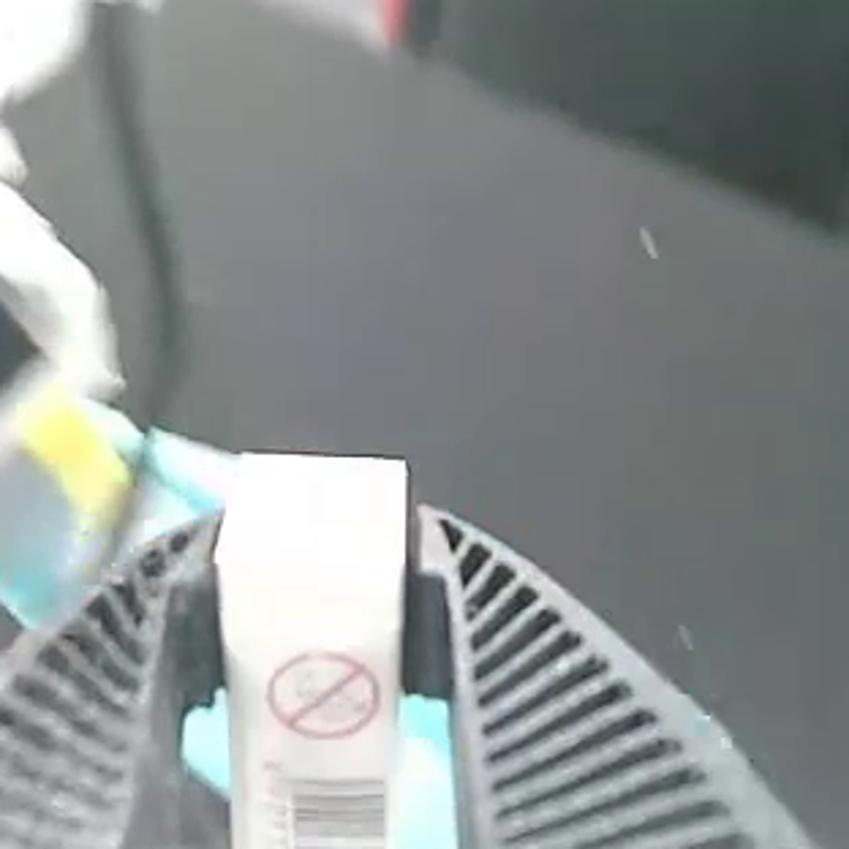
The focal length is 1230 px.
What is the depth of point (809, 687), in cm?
35.9
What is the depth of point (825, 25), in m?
0.67
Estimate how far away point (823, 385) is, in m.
0.44
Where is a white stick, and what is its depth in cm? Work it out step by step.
Location: (317, 727)
Edge pixels: (232, 726), (395, 726)
Size in the image = 395 - 232 = 163 px
Actual size ~ 1.7 cm
Distance from the camera = focal length * actual size / size in the image = 1230 * 1.7 / 163 = 12.8 cm
